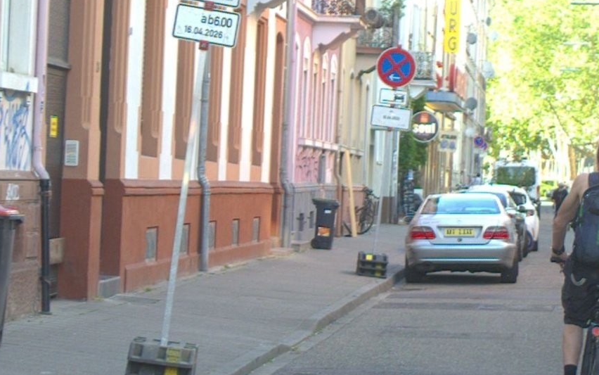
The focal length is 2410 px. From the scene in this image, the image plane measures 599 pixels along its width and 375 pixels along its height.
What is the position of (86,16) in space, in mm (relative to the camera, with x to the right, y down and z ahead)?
(-2111, -1687, 23893)

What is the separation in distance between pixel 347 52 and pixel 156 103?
22760 millimetres

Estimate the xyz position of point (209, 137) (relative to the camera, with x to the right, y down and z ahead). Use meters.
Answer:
(-1.16, -0.64, 31.19)

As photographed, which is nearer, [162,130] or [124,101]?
[124,101]

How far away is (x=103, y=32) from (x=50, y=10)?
9.72ft

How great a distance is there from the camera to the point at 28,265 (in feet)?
66.3

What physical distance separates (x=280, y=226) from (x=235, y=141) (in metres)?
5.31

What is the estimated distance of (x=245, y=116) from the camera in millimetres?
34467

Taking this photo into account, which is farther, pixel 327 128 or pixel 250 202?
pixel 327 128

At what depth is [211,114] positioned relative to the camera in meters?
31.1

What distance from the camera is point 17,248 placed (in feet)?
56.8

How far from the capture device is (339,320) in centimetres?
2453

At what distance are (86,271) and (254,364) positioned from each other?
21.1 feet

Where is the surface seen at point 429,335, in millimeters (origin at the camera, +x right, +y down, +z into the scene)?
(1229, 1399, 22960)

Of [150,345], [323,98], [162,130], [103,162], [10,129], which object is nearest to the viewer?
[150,345]

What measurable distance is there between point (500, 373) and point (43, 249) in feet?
14.8

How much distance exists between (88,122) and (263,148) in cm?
1271

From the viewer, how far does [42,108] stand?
20955mm

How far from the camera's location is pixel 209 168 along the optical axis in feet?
102

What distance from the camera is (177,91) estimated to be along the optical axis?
2852 cm

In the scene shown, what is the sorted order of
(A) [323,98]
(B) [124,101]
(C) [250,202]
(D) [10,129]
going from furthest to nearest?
(A) [323,98], (C) [250,202], (B) [124,101], (D) [10,129]

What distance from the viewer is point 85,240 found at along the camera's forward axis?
2402 cm

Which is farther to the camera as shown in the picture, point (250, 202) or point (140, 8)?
point (250, 202)
